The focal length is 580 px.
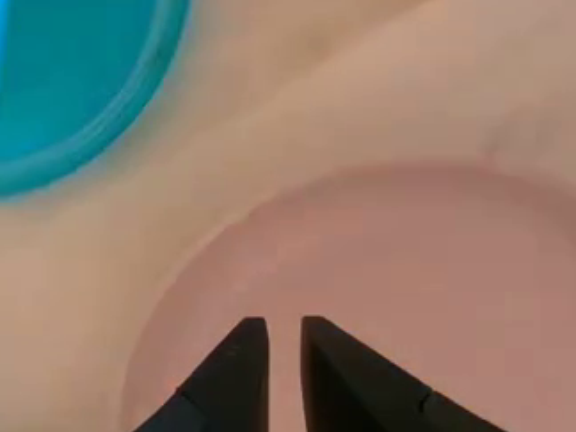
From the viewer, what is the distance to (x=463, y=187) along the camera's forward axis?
0.667 feet

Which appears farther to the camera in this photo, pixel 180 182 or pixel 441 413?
pixel 180 182

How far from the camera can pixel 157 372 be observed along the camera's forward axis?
19.9cm

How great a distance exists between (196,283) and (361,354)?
0.122 meters

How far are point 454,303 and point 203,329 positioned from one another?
3.41 inches

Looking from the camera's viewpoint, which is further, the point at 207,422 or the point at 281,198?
the point at 281,198

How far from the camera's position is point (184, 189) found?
0.661ft

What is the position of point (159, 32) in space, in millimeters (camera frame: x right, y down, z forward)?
(-46, -64, 202)

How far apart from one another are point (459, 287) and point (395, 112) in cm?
6.3

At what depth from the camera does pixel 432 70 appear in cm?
20.5

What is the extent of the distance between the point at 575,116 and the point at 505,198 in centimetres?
3.5

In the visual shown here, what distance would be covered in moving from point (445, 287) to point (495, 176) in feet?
0.134

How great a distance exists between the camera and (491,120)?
0.671 ft

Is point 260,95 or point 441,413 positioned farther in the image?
point 260,95

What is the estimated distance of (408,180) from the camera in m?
0.203

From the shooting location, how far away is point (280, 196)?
20.2cm

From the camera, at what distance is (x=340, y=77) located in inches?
8.03

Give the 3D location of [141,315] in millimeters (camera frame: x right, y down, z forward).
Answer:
(-52, 35, 199)

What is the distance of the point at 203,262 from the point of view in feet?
0.658

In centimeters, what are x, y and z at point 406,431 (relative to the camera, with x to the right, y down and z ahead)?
(1.3, 2.4, 6.4)

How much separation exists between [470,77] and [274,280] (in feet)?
0.313
